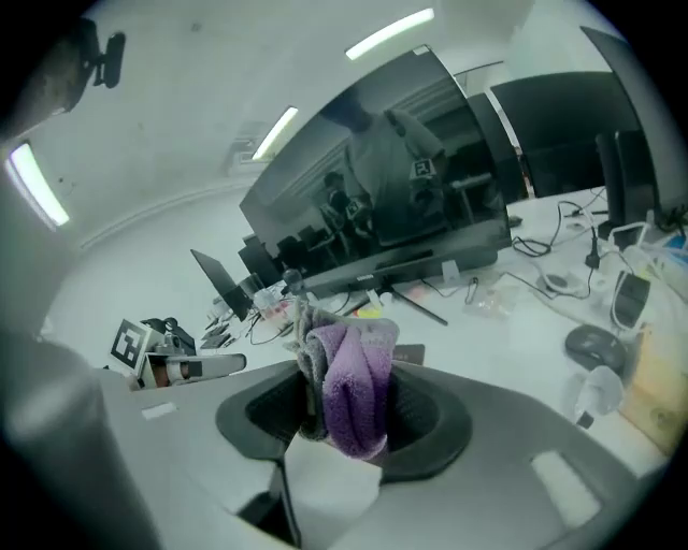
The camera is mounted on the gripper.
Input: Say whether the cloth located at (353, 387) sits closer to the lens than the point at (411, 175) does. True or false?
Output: true
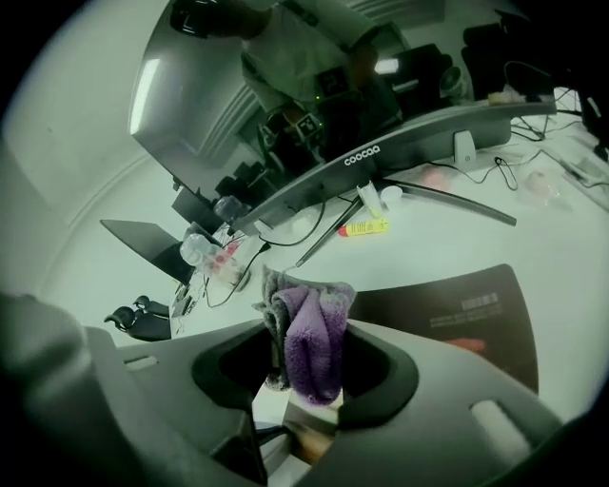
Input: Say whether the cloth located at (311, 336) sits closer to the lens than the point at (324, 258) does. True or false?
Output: true
